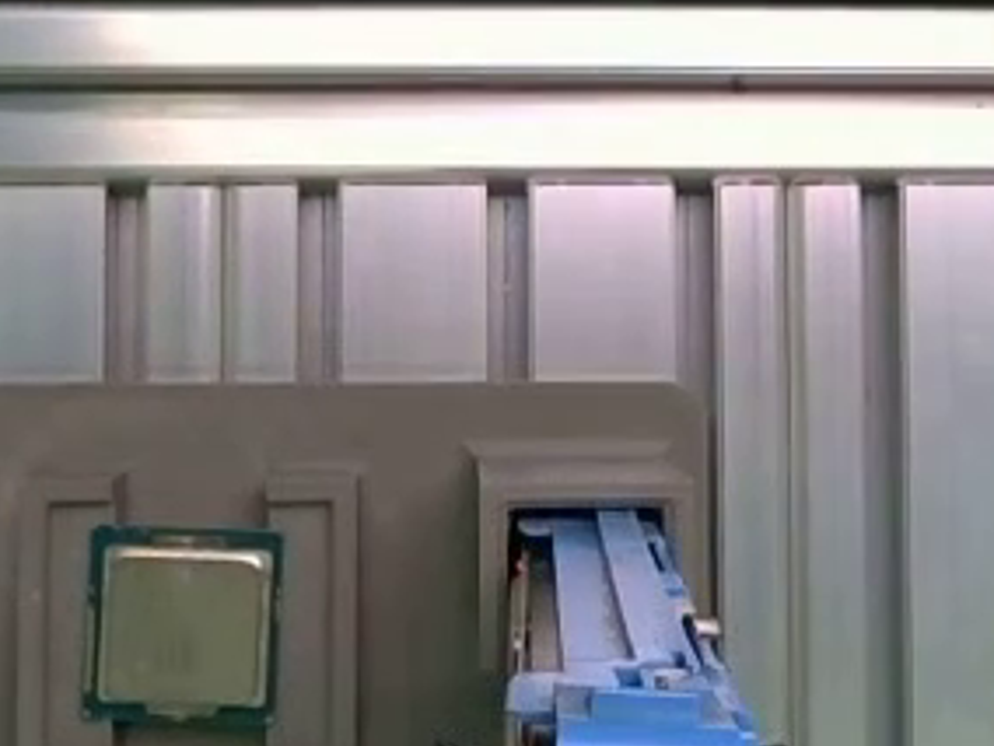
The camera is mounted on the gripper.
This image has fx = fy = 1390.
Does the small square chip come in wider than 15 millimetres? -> yes
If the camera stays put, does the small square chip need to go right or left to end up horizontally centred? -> right
